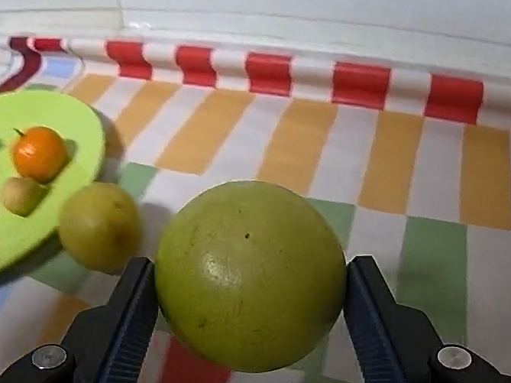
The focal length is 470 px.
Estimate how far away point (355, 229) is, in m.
0.274
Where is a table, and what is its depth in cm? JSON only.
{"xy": [473, 226], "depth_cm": 26.5}
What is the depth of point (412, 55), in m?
0.354
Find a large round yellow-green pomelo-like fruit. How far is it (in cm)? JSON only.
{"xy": [252, 274], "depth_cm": 9.8}
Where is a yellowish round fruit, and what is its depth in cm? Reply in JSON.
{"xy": [100, 226], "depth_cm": 23.4}
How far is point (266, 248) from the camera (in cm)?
10.0
